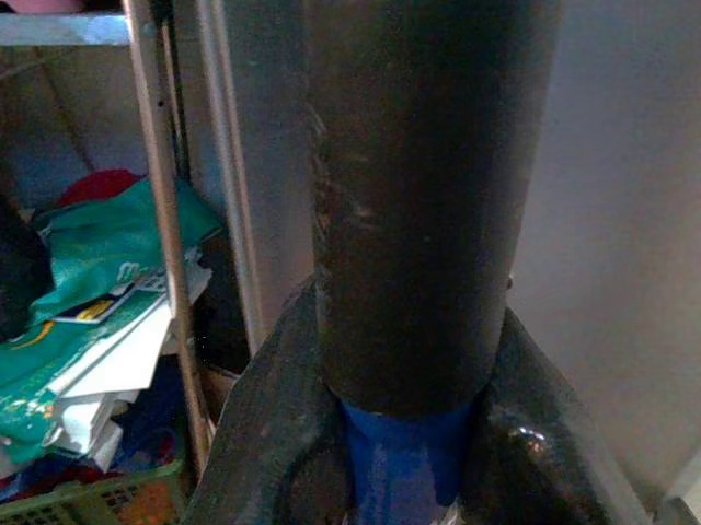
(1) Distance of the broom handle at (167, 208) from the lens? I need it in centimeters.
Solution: 43.7 cm
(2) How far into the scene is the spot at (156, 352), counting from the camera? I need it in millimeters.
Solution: 478 mm
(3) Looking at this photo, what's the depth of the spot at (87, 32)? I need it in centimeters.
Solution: 34.9 cm
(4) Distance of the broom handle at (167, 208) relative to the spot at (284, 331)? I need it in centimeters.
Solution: 41.1 cm
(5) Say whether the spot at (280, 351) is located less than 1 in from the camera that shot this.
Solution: Nope
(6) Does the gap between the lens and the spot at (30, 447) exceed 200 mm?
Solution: Yep
